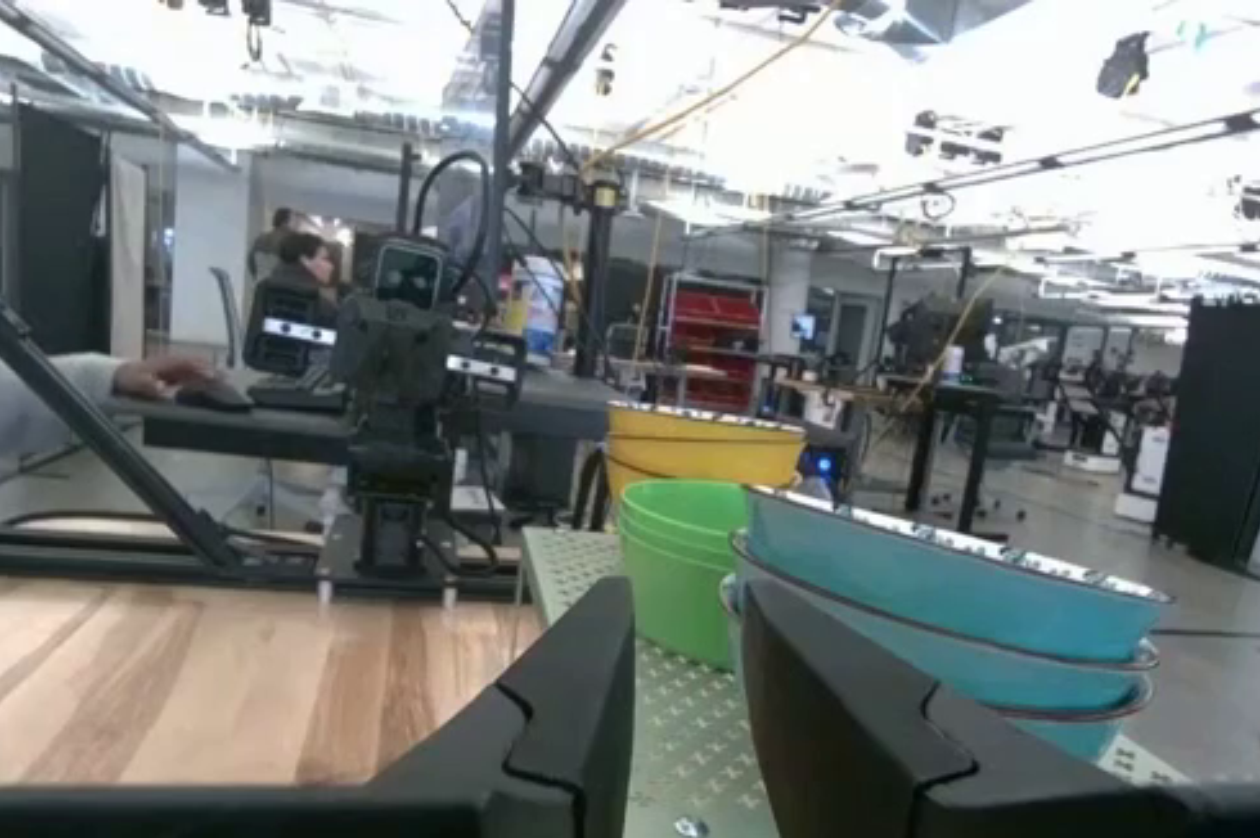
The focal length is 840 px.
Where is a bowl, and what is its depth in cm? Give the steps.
Pixel: (996, 592)
Opposite edges: (748, 527), (1144, 632)
Span in the image = sqrt((1144 - 748)**2 + (632 - 527)**2) = 410 px
Actual span ~ 10.5 cm
Depth = focal length * actual span / span in the image = 840 * 10.5 / 410 = 21.5 cm
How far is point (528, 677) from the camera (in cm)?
7.5
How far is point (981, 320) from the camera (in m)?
4.85
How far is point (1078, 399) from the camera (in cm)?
515.5
